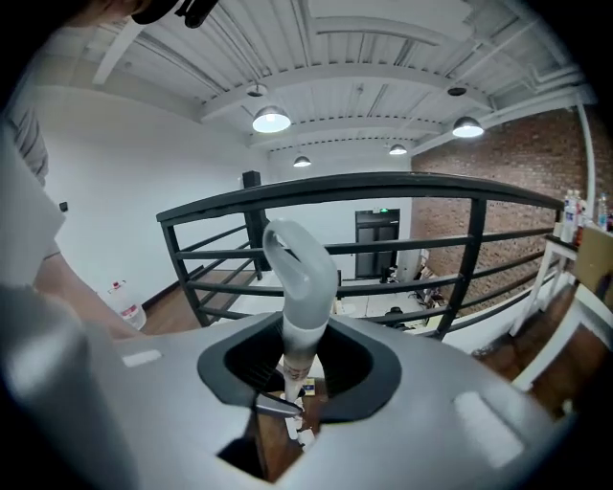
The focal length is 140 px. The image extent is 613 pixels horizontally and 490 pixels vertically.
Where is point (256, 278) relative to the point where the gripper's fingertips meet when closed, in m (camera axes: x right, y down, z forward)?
(-0.540, 0.387, 1.543)

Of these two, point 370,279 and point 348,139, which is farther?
point 370,279

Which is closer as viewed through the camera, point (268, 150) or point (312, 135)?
point (312, 135)

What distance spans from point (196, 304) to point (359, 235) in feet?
20.684

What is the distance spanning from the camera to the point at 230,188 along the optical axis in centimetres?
309.2

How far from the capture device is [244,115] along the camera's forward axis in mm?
2576

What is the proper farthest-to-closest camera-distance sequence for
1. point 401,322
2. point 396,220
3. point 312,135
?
point 396,220, point 312,135, point 401,322

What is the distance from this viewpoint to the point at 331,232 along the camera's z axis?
5.948 metres

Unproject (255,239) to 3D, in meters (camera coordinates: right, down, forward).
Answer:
(-0.523, -0.014, 1.568)

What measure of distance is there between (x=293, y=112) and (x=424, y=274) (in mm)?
6345

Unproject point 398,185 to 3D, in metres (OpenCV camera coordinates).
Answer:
(0.295, -0.171, 0.380)

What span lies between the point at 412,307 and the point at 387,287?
551.4 centimetres

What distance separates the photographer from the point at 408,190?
1.250 ft

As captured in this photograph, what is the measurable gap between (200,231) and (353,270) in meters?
6.006

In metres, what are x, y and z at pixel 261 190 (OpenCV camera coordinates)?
(-0.133, -0.162, 0.445)

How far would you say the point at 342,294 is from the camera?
53.4 cm

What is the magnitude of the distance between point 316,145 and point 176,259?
5998 mm

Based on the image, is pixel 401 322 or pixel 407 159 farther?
pixel 407 159

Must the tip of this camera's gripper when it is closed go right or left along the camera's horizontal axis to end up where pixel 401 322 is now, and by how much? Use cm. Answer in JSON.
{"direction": "right", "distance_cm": 46.2}

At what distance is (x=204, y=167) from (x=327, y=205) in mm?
4449

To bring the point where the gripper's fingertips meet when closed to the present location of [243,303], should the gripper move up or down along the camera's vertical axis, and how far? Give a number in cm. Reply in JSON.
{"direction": "down", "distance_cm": 52.8}

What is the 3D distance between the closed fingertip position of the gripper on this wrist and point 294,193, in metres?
0.387

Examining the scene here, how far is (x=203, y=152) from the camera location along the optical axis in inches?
85.19

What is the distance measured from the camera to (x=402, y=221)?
557.8 centimetres

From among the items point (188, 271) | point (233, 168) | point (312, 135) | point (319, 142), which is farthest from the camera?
point (319, 142)

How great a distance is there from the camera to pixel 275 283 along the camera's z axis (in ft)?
5.830

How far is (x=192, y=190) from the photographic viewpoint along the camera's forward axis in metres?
2.036
